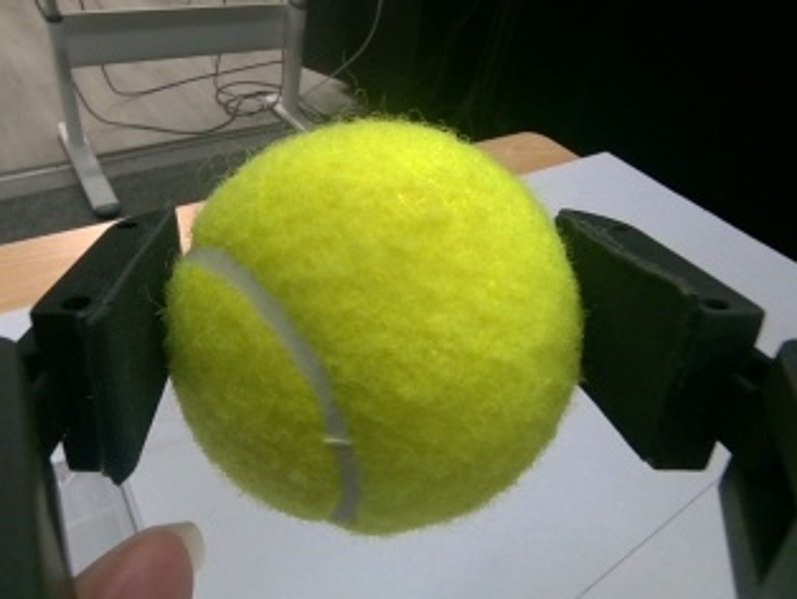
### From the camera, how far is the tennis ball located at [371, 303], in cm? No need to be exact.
Roughly 8 cm.

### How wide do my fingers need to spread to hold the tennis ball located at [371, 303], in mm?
About 68 mm across.

